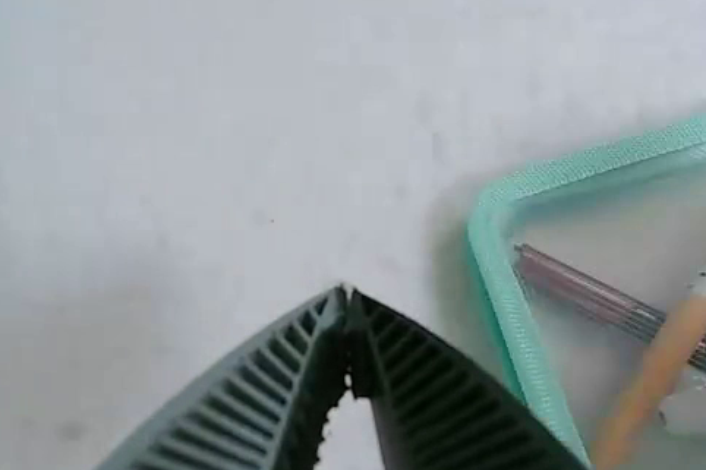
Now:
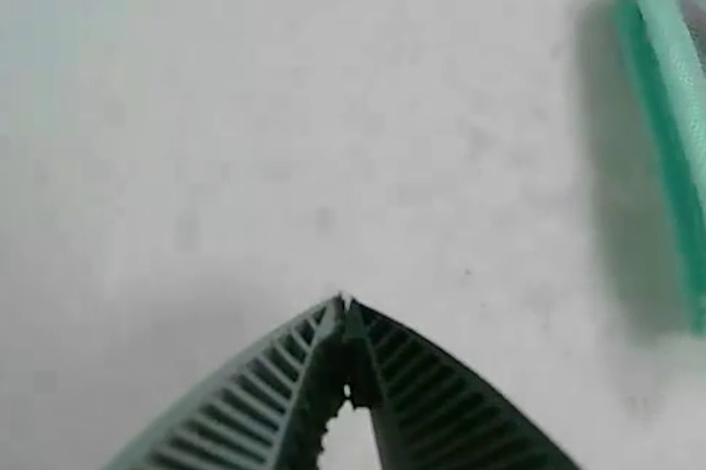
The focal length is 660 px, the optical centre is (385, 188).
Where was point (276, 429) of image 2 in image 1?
on the gripper
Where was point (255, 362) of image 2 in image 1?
on the gripper
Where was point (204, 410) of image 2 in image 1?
on the gripper
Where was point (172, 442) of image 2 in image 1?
on the gripper
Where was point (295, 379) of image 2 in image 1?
on the gripper
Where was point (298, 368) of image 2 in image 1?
on the gripper
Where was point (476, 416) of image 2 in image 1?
on the gripper
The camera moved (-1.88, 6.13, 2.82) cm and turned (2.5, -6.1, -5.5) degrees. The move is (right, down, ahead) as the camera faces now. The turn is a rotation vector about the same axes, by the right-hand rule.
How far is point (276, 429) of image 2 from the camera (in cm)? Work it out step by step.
Match in image 1: it moves with the camera, so can't triangulate
Estimated depth ~ 9.6 cm
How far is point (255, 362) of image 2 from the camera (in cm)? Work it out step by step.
Match in image 1: it moves with the camera, so can't triangulate
Estimated depth ~ 10.9 cm
